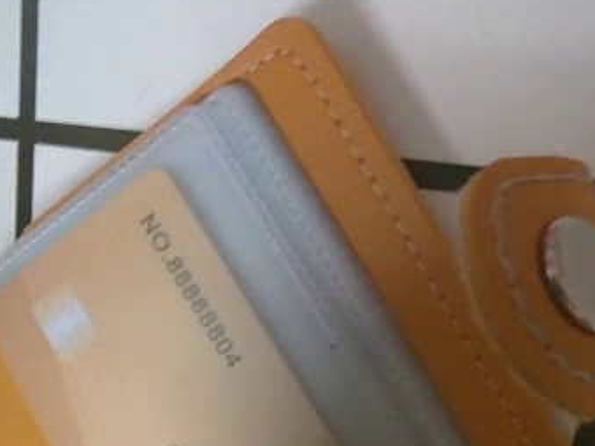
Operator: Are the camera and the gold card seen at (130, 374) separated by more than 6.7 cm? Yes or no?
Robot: yes
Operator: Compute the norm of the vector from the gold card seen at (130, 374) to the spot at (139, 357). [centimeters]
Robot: 0.3 cm
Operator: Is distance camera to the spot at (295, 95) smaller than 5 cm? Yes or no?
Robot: no
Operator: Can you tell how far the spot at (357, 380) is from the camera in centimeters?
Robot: 9.1 cm
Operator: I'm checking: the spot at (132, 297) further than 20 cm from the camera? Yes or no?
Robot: no
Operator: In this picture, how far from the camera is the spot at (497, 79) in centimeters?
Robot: 9.1 cm
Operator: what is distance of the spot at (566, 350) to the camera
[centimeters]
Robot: 8.3 cm
